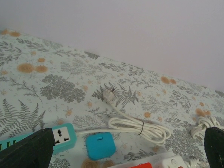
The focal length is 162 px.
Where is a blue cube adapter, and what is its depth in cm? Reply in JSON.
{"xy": [100, 146], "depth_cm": 37.4}
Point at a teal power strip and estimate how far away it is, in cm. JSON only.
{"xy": [67, 143], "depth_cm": 33.8}
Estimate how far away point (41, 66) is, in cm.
48.3
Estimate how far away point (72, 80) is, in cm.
49.0
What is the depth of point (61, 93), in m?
0.45
